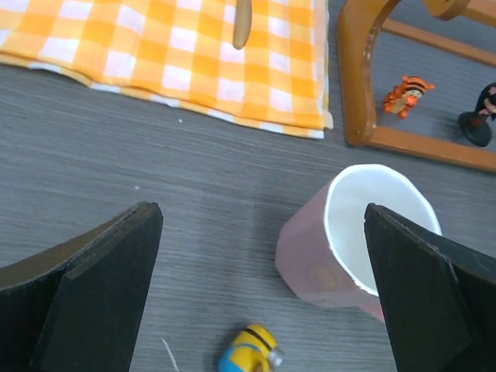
To line the gripper up with the yellow figurine located at (248, 362), it needs to move 0.4 inches to the left.
To line the gripper up with the pink mug located at (322, 260), it needs to move 1.3 inches to the right.
Counting only the direction the gripper points, the pink mug located at (322, 260) is ahead of the jaw tips by 0.6 inches.
